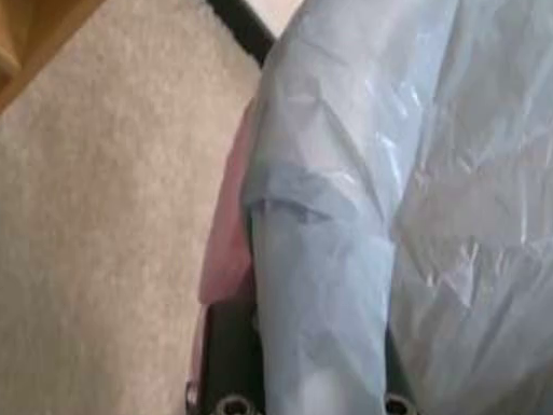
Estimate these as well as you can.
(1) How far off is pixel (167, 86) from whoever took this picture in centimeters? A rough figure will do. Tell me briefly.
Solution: Roughly 73 cm.
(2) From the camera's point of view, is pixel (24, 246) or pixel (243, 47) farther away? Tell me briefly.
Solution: The farther one is pixel (243, 47).
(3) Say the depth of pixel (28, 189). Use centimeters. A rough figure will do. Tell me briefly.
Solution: 51 cm or so.
